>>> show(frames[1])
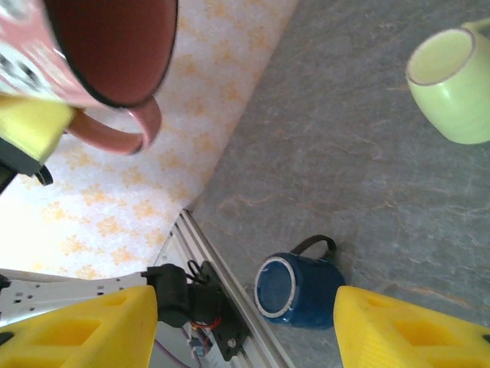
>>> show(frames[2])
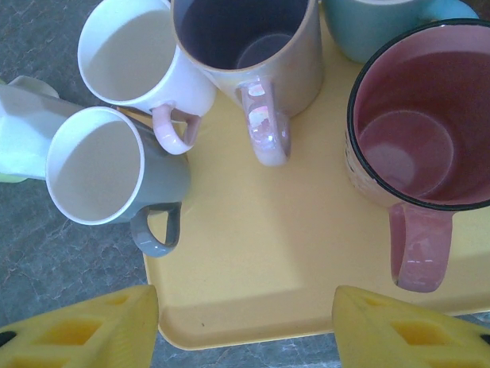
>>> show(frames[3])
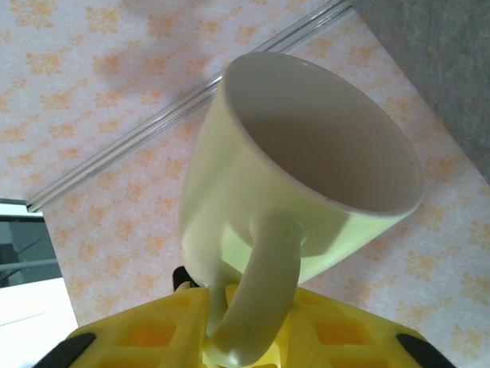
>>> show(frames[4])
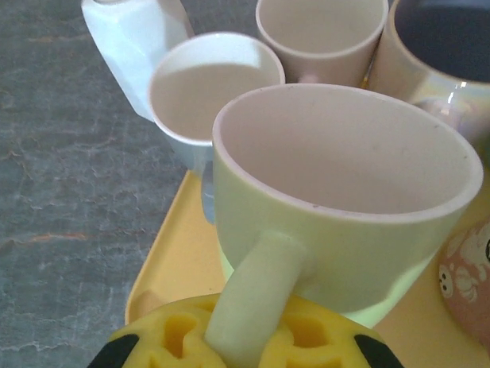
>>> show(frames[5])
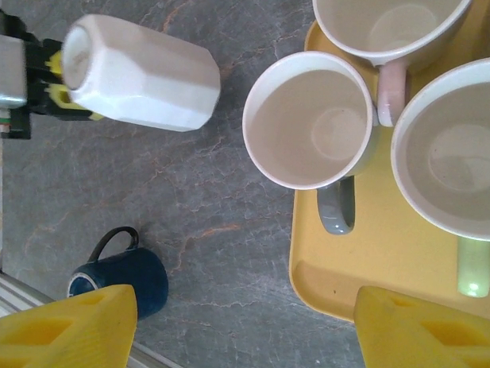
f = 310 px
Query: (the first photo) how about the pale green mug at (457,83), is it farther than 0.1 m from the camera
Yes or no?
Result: yes
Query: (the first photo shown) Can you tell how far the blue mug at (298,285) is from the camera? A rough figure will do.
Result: The distance between the lens and the blue mug at (298,285) is 0.35 m.
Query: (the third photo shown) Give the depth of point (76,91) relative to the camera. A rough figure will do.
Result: Point (76,91) sits 0.58 m from the camera.
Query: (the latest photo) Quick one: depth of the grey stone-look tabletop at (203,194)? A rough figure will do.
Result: The depth of the grey stone-look tabletop at (203,194) is 0.36 m.
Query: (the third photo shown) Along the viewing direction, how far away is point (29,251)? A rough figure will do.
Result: Point (29,251) sits 2.22 m from the camera.
